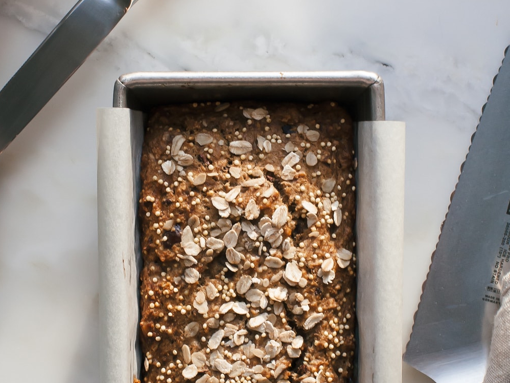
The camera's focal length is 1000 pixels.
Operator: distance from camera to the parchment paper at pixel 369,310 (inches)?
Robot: Roughly 19.3 inches from the viewpoint.
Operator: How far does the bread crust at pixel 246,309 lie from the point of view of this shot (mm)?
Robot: Estimated at 499 millimetres.
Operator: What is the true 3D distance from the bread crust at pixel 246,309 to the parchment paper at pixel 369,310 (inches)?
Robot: 2.4 inches or so.
